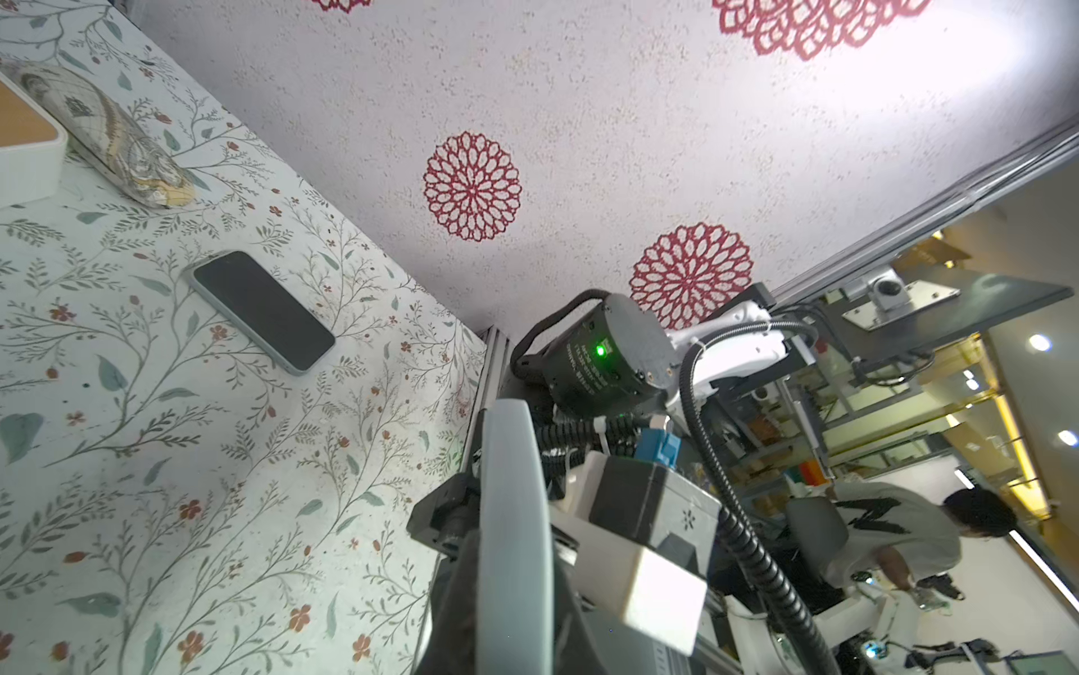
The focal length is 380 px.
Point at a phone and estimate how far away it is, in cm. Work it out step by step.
Location: (230, 279)
Edge pixels: (239, 330), (280, 284)
Size in the image = √((280 − 239)² + (330 − 284)²) = 62 px
True size ≈ 7.2 cm
Depth = focal length × true size / size in the image = 380 × 7.2 / 62 = 44.1 cm
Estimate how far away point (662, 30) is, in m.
0.501
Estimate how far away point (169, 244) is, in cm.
39.3
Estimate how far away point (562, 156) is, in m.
0.599
